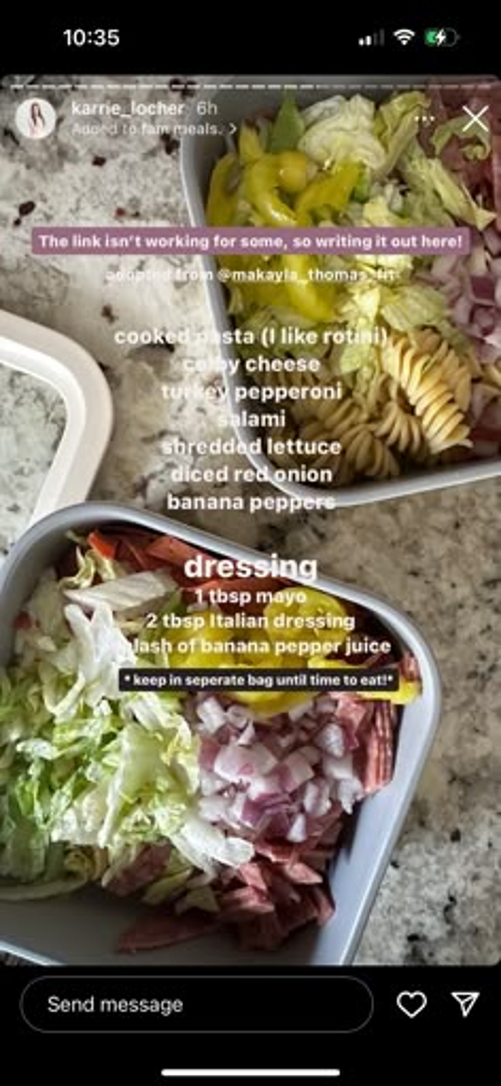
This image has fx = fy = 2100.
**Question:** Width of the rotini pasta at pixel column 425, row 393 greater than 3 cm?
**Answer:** no

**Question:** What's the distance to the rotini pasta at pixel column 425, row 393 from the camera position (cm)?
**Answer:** roughly 78.3 cm

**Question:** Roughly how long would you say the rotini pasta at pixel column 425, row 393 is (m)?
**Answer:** roughly 0.047 m

